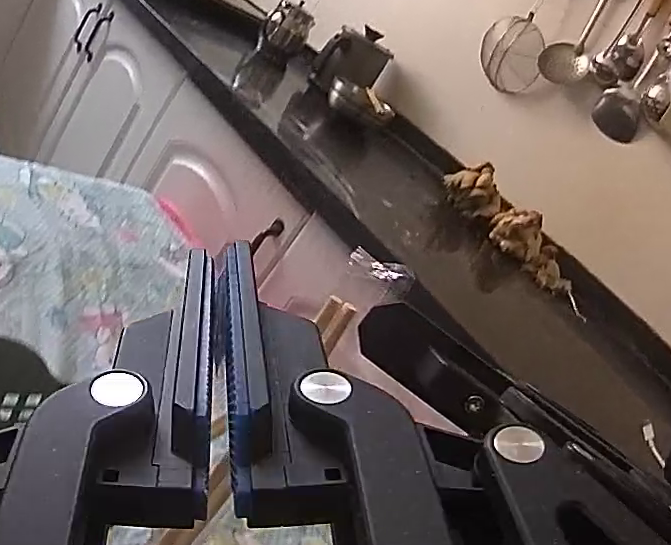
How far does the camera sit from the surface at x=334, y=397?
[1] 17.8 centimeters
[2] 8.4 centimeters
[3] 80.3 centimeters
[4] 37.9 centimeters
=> 2
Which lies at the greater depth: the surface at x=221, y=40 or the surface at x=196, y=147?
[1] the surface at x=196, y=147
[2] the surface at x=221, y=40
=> 2
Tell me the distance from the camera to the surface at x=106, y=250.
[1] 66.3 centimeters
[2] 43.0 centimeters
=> 1
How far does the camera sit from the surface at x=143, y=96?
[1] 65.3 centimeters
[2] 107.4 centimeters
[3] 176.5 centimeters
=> 2
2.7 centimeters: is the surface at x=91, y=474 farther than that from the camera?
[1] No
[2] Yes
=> 2
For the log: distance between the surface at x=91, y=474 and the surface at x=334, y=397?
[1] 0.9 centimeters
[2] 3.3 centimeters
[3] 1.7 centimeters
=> 2
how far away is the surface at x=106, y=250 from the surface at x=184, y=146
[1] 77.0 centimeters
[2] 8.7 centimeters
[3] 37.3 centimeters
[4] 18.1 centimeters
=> 3
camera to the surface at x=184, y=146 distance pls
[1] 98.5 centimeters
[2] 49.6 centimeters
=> 1
